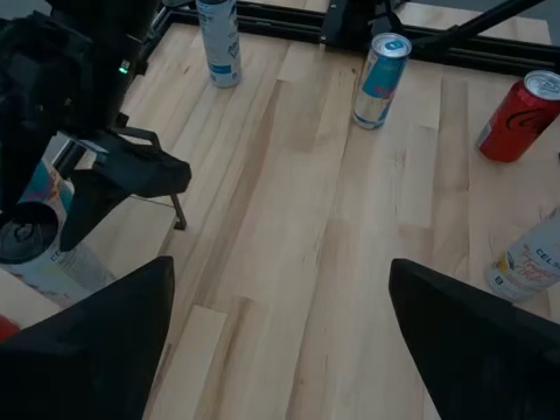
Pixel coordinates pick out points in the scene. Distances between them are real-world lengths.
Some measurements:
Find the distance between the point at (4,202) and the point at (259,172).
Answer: approx. 34.3 centimetres
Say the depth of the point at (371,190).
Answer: approx. 55.3 centimetres
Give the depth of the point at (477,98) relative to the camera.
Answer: approx. 66.4 centimetres
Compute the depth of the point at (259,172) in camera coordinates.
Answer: approx. 56.2 centimetres
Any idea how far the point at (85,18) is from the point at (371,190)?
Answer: approx. 42.6 centimetres
